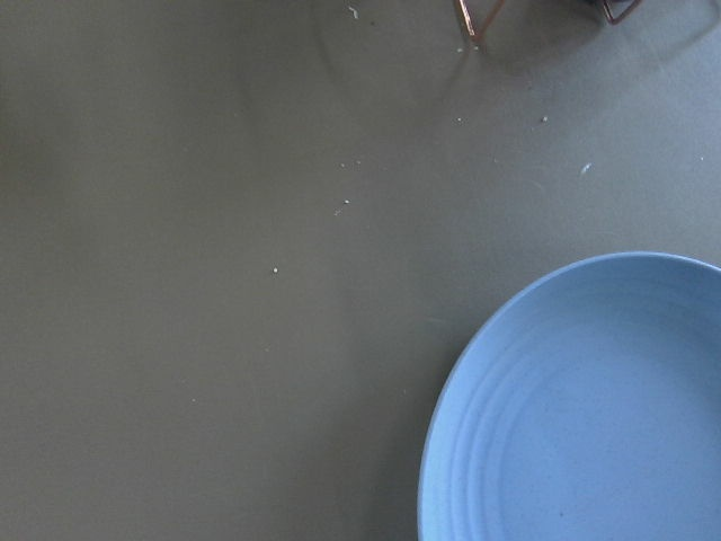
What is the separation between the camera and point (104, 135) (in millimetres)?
246

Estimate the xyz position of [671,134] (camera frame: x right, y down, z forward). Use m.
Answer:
(0.177, -0.079, 0.297)

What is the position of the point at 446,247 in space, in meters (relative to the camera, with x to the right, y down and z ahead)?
(0.043, -0.013, 0.263)

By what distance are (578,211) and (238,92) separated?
0.186 m

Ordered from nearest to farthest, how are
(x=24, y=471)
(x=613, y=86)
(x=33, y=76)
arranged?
(x=24, y=471) < (x=33, y=76) < (x=613, y=86)

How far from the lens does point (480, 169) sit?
274 millimetres

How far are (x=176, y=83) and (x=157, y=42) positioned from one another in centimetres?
2.4

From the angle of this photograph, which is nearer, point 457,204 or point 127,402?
point 127,402

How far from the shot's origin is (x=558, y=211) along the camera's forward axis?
27.7cm

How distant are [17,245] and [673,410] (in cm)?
32.0

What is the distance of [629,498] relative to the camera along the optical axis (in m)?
0.248

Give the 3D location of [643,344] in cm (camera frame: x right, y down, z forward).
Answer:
(14.3, 3.6, 26.5)

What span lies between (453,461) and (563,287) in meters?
0.094

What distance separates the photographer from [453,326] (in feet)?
0.841

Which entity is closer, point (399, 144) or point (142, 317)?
point (142, 317)

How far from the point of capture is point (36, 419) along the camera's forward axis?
219 mm

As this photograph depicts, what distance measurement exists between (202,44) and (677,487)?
12.59 inches

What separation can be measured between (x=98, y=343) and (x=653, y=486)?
26.6 centimetres

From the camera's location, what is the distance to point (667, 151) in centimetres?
29.4

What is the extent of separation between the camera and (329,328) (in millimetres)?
246

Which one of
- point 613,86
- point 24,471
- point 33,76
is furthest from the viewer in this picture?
point 613,86

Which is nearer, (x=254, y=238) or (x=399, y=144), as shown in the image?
(x=254, y=238)

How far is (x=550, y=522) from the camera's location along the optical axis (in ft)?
0.790
